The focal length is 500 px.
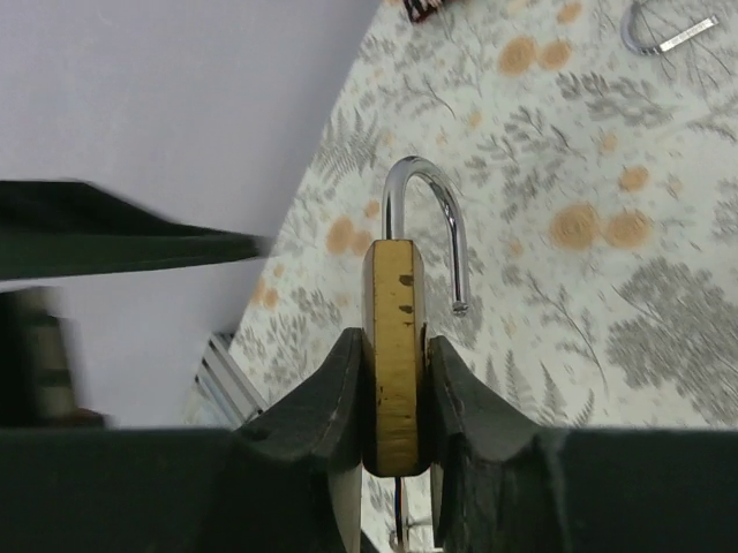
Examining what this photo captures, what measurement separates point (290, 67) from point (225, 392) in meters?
0.44

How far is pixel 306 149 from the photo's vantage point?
27.71 inches

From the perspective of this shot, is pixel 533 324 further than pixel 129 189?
No

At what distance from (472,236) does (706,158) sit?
190 millimetres

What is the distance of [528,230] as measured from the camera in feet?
1.34

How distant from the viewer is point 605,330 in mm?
347

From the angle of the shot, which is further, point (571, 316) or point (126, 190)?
point (126, 190)

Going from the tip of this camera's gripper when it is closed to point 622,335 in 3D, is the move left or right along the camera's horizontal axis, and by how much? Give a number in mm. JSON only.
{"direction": "right", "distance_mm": 169}

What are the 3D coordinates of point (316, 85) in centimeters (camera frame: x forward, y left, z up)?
(67.3, 6.9, 25.5)

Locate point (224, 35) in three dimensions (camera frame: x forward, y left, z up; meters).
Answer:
(0.584, 0.165, 0.277)

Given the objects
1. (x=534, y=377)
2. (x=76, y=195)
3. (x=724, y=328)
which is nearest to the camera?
(x=76, y=195)

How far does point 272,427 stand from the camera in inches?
3.09

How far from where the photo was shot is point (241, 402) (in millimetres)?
656

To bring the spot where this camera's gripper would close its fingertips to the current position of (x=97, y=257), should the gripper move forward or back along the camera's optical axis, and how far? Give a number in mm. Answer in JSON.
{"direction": "back", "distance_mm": 33}

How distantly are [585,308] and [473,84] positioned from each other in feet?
0.83

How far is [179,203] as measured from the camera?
638 millimetres

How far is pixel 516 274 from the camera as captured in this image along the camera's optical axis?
1.341 feet

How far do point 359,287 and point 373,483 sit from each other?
19.8 centimetres

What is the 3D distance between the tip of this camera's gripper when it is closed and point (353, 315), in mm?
392

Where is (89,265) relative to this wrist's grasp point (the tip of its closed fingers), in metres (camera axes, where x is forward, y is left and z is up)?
(-0.033, 0.072, 0.022)

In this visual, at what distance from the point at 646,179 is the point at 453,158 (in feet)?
0.61

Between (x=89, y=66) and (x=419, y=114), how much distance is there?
0.34m

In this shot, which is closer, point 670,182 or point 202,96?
point 670,182

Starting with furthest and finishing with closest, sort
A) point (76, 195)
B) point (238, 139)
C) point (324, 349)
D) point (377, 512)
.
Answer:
point (238, 139), point (324, 349), point (377, 512), point (76, 195)

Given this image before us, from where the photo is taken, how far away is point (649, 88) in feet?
1.18

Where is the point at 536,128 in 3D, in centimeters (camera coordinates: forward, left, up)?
(42.2, -14.5, 12.8)

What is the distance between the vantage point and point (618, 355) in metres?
0.34
